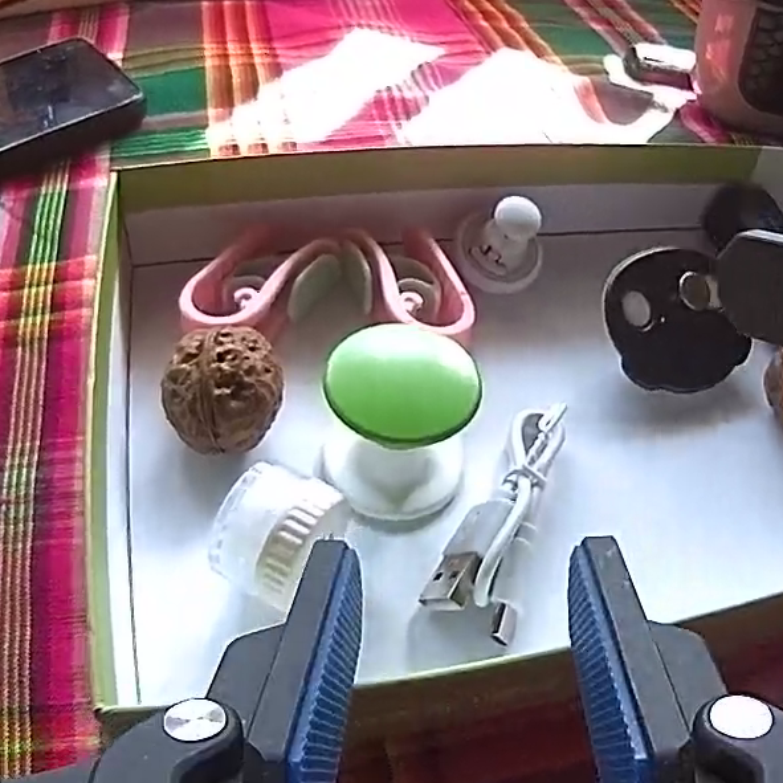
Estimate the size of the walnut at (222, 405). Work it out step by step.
Physical span ~ 2.8 cm
Endpoints: (222, 329), (222, 452)
Apparent span = 452 - 329 = 123 px
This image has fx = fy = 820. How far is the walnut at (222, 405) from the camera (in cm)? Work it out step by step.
Depth = focal length * physical span / apparent span = 820 * 2.8 / 123 = 18.7 cm
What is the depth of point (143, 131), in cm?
27.3
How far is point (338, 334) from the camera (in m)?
0.22
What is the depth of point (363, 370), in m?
0.17
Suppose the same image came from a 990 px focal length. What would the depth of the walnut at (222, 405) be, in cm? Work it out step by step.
Depth = focal length * physical span / apparent span = 990 * 2.8 / 123 = 22.5 cm
